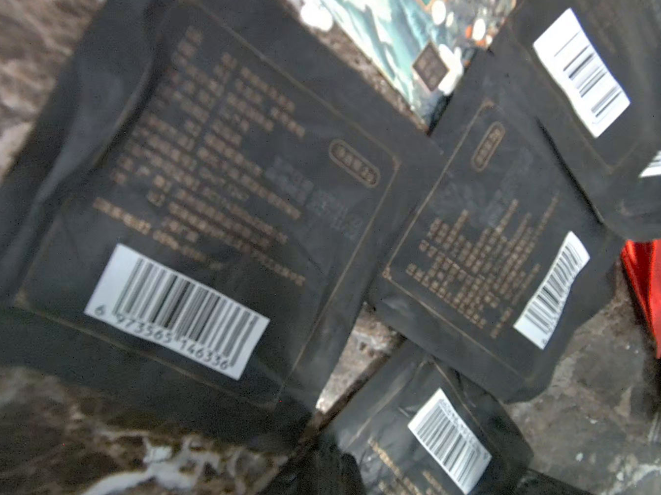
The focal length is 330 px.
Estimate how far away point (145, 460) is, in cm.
7.7
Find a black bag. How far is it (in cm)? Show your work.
Pixel: (218, 177)
Opposite edges: (105, 390), (298, 23)
Apparent size = sqrt((298 - 105)**2 + (390 - 23)**2) = 415 px
True size ~ 8.7 cm
Distance = focal length * true size / apparent size = 330 * 8.7 / 415 = 6.9 cm
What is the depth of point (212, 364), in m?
0.078
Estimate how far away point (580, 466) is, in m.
0.147
